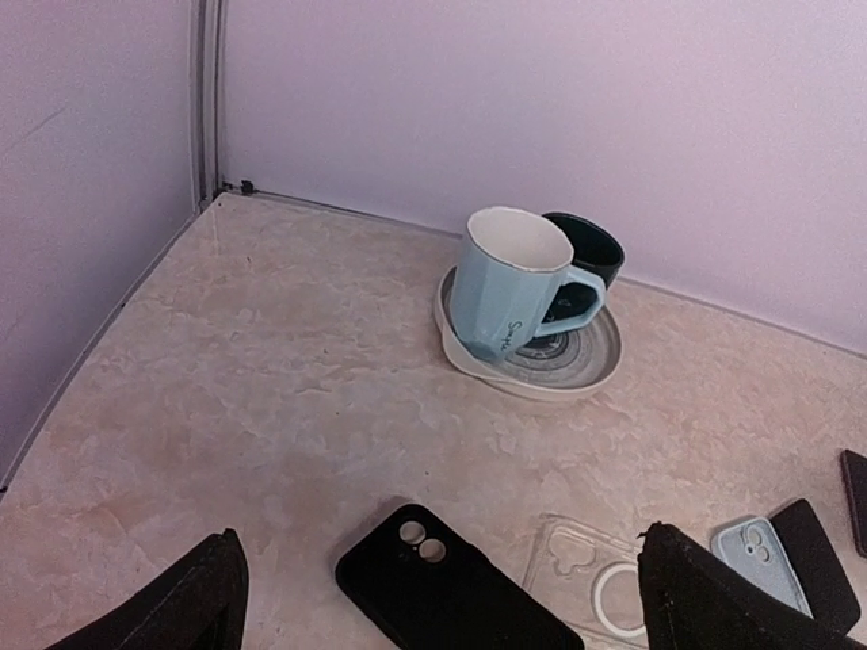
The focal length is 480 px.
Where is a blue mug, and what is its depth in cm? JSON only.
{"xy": [504, 274], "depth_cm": 32.5}
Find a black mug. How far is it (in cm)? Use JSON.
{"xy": [573, 301], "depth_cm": 38.6}
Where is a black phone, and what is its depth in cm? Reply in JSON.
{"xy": [420, 581], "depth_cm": 26.2}
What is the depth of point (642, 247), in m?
0.575
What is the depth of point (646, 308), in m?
0.541
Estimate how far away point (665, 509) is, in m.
0.339
